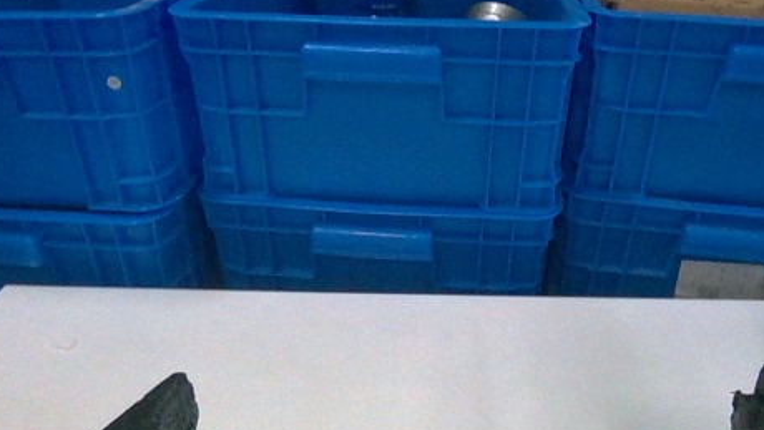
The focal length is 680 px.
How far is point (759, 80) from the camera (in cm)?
51.8
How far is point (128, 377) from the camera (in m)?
0.475
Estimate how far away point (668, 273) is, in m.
0.635
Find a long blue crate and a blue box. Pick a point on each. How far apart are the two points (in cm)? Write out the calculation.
Long blue crate: at (30, 85), depth ~ 50.4 cm
Blue box: at (437, 107), depth ~ 53.0 cm
Gap in the image plane ~ 30.7 cm
Depth gap = 53.0 - 50.4 = 2.6 cm
Straight-line distance = sqrt(gap in the image plane**2 + depth gap**2) = sqrt(30.7**2 + 2.6**2) = 30.8 cm
